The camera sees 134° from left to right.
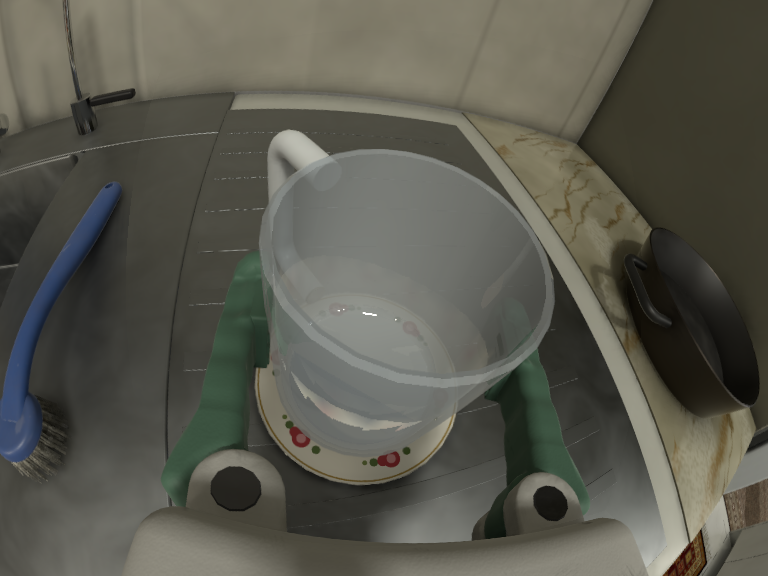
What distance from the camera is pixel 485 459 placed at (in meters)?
0.170

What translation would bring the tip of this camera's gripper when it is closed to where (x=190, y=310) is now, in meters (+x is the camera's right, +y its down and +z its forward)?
(-0.123, 0.007, 0.048)

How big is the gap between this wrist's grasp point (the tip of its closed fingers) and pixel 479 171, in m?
0.298

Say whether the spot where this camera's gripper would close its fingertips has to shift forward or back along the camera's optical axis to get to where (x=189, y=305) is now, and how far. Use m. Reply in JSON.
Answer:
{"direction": "forward", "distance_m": 0.049}

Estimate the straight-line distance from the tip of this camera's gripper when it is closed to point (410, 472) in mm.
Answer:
89

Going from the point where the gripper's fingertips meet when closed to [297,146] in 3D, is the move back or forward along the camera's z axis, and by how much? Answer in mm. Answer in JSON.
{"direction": "back", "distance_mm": 27}

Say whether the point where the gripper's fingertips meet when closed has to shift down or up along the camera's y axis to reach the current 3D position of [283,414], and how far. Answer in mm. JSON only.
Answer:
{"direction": "down", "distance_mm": 57}

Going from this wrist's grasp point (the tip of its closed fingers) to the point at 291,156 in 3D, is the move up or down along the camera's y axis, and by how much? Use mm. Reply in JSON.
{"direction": "up", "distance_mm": 55}

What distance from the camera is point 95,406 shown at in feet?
0.426

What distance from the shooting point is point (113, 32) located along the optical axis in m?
0.235

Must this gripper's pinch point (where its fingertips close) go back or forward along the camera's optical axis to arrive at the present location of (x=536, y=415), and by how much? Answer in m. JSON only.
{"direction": "back", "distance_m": 0.053}

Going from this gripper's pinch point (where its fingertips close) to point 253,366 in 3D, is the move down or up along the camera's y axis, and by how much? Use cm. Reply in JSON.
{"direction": "down", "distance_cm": 1.8}

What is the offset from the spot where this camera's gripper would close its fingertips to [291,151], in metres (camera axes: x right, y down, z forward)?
(-0.034, -0.057, -0.026)

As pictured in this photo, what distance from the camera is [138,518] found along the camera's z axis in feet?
0.343

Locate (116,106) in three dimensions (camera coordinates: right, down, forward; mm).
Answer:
(-398, -270, 320)

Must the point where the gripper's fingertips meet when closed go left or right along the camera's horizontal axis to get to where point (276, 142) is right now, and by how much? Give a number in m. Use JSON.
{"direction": "left", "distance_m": 0.042}

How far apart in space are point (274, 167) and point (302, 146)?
26mm

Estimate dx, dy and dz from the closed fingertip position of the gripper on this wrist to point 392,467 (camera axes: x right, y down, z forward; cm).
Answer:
(0.4, 8.4, 1.4)
